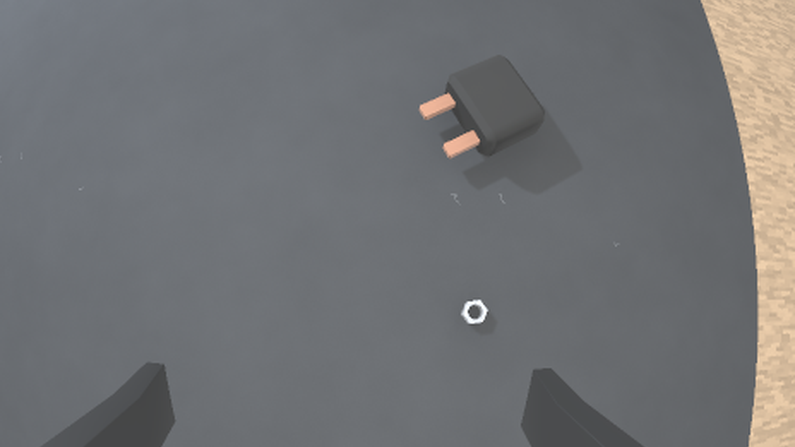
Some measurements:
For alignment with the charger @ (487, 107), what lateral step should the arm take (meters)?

Approximately 0.061 meters to the right.

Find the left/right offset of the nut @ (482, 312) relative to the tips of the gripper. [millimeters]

Looks like 57 millimeters to the right.

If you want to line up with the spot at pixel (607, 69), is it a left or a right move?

My answer: right.

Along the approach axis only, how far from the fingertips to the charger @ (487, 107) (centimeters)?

Around 9.9 centimeters to go.

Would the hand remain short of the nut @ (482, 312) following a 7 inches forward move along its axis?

no

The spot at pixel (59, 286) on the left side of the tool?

yes

